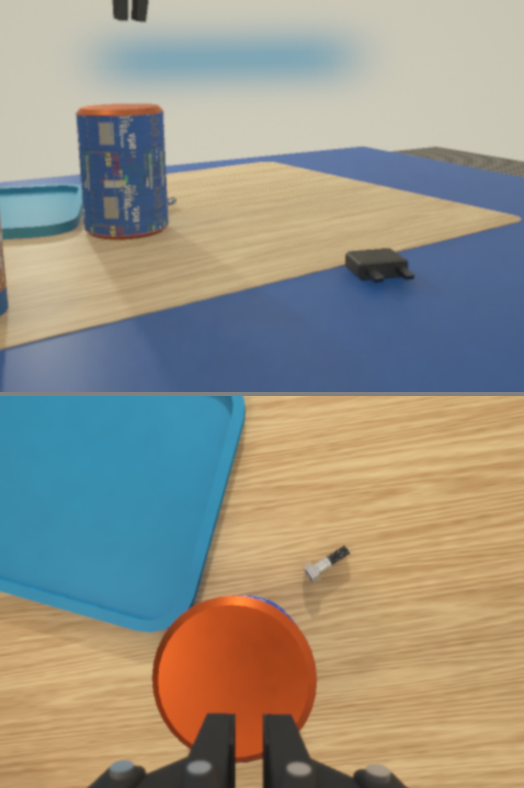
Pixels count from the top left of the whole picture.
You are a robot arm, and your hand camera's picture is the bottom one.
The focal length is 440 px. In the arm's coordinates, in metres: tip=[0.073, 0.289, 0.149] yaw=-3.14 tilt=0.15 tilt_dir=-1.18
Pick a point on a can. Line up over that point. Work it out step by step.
Can: at (234, 670)
Where the gripper would land: (258, 692)
Offset right in the picture ~ -0.010 m
Offset up in the picture ~ 0.010 m
Picture right, in the arm's axes = (cos(yaw), sin(yaw)) = (cos(-3.14), sin(-3.14)) = (-1.000, -0.002)
Picture up, in the arm's axes = (-sin(yaw), cos(yaw)) = (0.002, -1.000)
Move = offset right * picture right + offset up * picture up = -0.010 * (-1.000, -0.002) + 0.010 * (0.002, -1.000) = (0.010, -0.010) m
New position = tip + move = (0.073, 0.289) + (0.010, -0.010) = (0.083, 0.279) m
Distance to move = sqrt(0.010**2 + (-0.010)**2) = 0.014 m
Already lined up (within 0.02 m)? 0.014 < 0.02, so yes
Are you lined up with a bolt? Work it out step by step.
Bolt: at (325, 563)
Where the gripper would land: (258, 692)
Offset right in the picture ~ 0.040 m
Offset up in the picture ~ 0.063 m
Picture right, in the arm's axes = (cos(yaw), sin(yaw)) = (cos(-3.14), sin(-3.14)) = (-1.000, -0.002)
Picture up, in the arm's axes = (-sin(yaw), cos(yaw)) = (0.002, -1.000)
Move = offset right * picture right + offset up * picture up = 0.040 * (-1.000, -0.002) + 0.063 * (0.002, -1.000) = (-0.040, -0.063) m
New position = tip + move = (0.073, 0.289) + (-0.040, -0.063) = (0.033, 0.226) m
Distance to move = sqrt((-0.040)**2 + (-0.063)**2) = 0.075 m
Lined up (within 0.02 m)? 0.075 >= 0.02, so no
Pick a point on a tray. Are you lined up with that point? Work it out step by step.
Tray: at (29, 460)
Where the gripper would land: (258, 692)
Offset right in the picture ~ -0.171 m
Offset up in the picture ~ 0.138 m
Picture right, in the arm's axes = (cos(yaw), sin(yaw)) = (cos(-3.14), sin(-3.14)) = (-1.000, -0.002)
Picture up, in the arm's axes = (-sin(yaw), cos(yaw)) = (0.002, -1.000)
Move = offset right * picture right + offset up * picture up = -0.171 * (-1.000, -0.002) + 0.138 * (0.002, -1.000) = (0.171, -0.138) m
New position = tip + move = (0.073, 0.289) + (0.171, -0.138) = (0.244, 0.151) m
Distance to move = sqrt(0.171**2 + (-0.138)**2) = 0.220 m
Lined up (within 0.02 m)? 0.220 >= 0.02, so no
